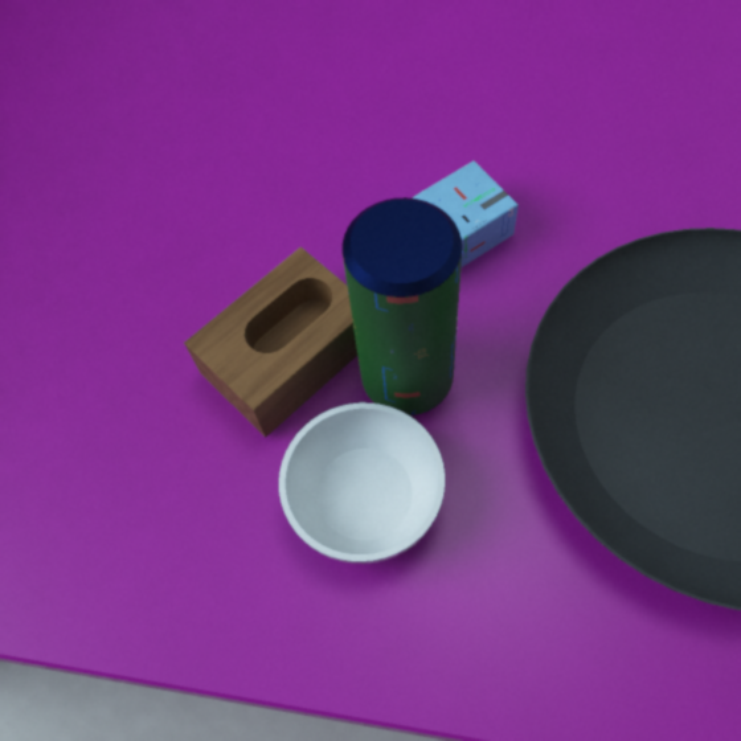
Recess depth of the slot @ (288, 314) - 2.4 centimeters
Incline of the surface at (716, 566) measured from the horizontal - 25°
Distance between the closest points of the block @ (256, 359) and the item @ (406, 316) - 0.5 centimeters
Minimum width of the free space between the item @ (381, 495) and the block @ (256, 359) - 2.2 centimeters
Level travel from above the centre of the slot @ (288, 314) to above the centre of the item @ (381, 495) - 10.1 centimeters
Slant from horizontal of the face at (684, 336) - 0°
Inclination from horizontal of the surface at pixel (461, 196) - 0°
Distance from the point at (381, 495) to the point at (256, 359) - 10.0 centimeters
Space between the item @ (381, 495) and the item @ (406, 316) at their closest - 0.7 centimeters
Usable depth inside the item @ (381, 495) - 2.4 centimeters
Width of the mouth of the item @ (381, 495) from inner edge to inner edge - 7.9 centimeters
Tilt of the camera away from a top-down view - 27°
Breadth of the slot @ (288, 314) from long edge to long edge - 2.7 centimeters
